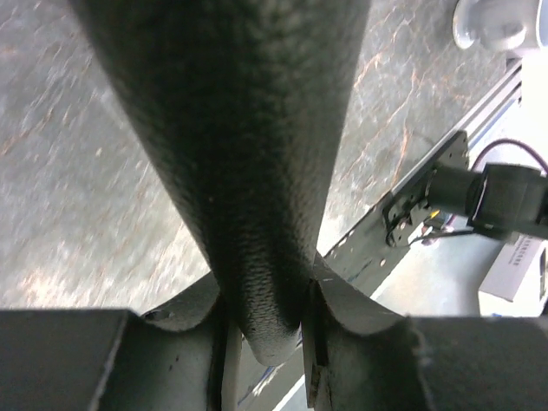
<question>What's the z-distance of the point at (81, 71) from the camera? Answer in millimetres. Leave out the unit.</question>
<answer>203</answer>
<question>What depth would a depth sensor at the camera report for the point at (179, 384)? Answer in millimetres. Leave out the unit.</question>
<answer>56</answer>
<question>What's the distance to the point at (202, 332) from the camera position? Answer in millimetres. Leave out the unit.</question>
<answer>62</answer>
<question>Determine the distance from the point at (81, 71) to the point at (484, 150). Answer in millimetres. Leave out the unit.</question>
<answer>561</answer>
<question>Looking at this photo, is the point at (484, 150) farther from the camera than the point at (44, 78)?</question>
<answer>yes</answer>
